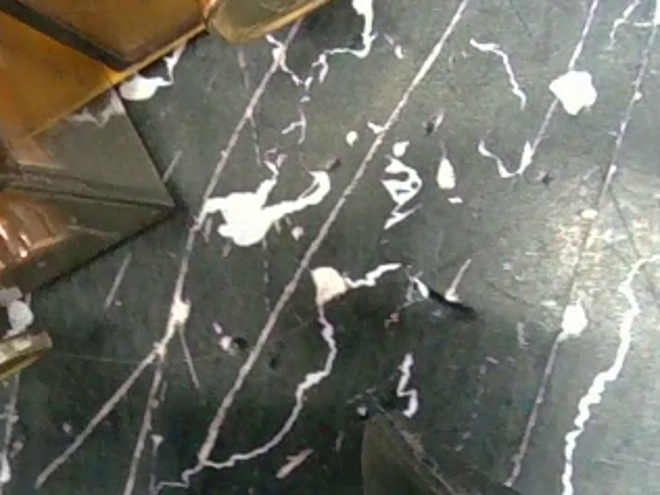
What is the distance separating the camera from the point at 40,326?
6.31 inches

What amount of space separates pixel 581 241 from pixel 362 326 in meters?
0.037

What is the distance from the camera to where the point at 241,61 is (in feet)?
0.512

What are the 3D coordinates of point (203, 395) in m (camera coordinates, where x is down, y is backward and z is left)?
(0.026, -0.157, 0.023)

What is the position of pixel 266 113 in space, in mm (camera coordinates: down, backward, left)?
(-22, -156, 11)

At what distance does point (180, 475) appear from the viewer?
15.7 centimetres

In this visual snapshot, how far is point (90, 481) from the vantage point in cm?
15.9

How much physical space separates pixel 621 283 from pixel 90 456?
0.313 ft

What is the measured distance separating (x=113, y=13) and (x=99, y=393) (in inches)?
2.58

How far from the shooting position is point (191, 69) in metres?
0.157

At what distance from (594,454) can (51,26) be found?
10.8cm

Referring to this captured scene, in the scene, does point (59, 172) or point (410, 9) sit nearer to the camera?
point (59, 172)

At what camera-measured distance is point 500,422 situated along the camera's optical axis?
0.152 metres

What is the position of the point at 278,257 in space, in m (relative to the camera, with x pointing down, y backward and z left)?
(0.002, -0.155, 0.009)

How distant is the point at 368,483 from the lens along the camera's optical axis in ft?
0.479

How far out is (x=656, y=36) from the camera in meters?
0.149

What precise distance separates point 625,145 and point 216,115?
0.217 feet

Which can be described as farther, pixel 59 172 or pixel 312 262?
pixel 312 262

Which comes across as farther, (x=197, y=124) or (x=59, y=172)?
(x=197, y=124)

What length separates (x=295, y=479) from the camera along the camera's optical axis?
155 mm
